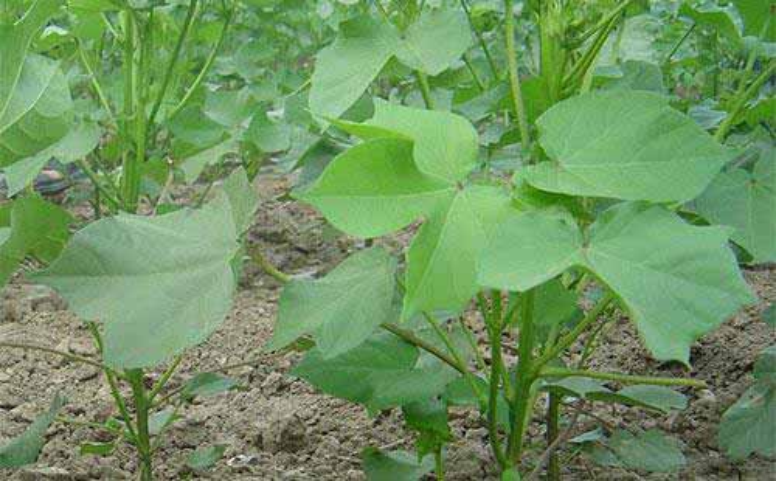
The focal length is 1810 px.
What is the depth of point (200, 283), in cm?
90.7
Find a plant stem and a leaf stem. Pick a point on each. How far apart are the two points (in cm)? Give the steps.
Plant stem: pixel (523, 379), depth: about 100.4 cm
Leaf stem: pixel (624, 377), depth: about 96.7 cm
Offset in the image plane: about 5.1 cm
Depth offset = 100.4 - 96.7 = 3.7 cm
Distance = sqrt(offset in the image plane^2 + depth offset^2) = sqrt(5.1^2 + 3.7^2) = 6.3 cm
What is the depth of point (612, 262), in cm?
80.5
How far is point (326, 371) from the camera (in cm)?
103.5
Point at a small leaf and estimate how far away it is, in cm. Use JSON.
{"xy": [339, 304], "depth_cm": 93.0}
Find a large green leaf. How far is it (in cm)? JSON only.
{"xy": [632, 269], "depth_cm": 80.4}
